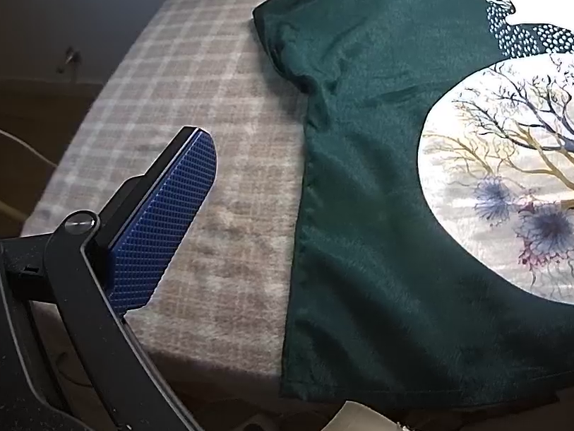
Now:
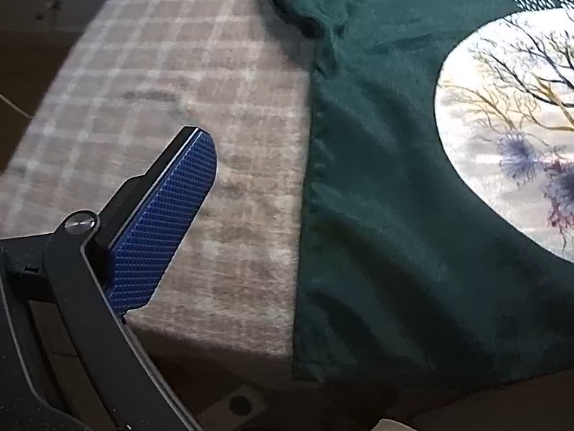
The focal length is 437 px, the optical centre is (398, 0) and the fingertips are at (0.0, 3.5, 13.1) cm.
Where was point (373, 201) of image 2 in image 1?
[356, 243]
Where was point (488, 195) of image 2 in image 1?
[462, 236]
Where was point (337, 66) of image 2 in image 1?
[328, 120]
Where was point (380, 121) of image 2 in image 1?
[366, 170]
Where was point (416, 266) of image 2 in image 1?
[392, 301]
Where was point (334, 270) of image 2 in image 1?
[319, 303]
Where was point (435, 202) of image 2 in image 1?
[411, 243]
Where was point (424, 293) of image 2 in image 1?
[397, 325]
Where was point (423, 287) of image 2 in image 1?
[396, 319]
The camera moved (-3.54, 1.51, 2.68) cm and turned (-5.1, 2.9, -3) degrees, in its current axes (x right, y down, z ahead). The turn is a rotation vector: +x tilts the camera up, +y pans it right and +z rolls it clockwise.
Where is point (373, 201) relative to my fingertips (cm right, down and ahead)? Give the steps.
Match in image 1: (356, 243)
Lens distortion: too large to triangulate
Depth by eye ≈ 24.9 cm
Right of the camera ≈ -1.5 cm
Down from the camera ≈ 12.4 cm
Offset = (right, down, depth) - fingertips = (-1.5, 12.4, 24.9) - (0.0, 3.5, 13.1) = (-1.5, 8.9, 11.8) cm
Between the fingers? no
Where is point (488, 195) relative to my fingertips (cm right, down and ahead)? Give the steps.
Match in image 1: (462, 236)
Lens distortion: large, but it mostly cancels out here
With the camera's turn undone = (462, 236) rotated by (5.1, -2.9, 3) degrees = (426, 189)
Disparity in x = 426 - 488 = -62 px
Pixels from centre = 426 - 398 = 28 px
Depth = (focal length * move right - pixels from centre * move ahead) / disparity = (437 * (-3.54) - 28 * 2.68) / (-62) = (-1546.98 - 75.04) / (-62) = -1622.02 / (-62) = 26.2 cm
Right of the camera ≈ 5.9 cm
Down from the camera ≈ 12.7 cm
Offset = (right, down, depth) - fingertips = (5.9, 12.7, 26.2) - (0.0, 3.5, 13.1) = (5.9, 9.2, 13.1) cm
Between the fingers? no
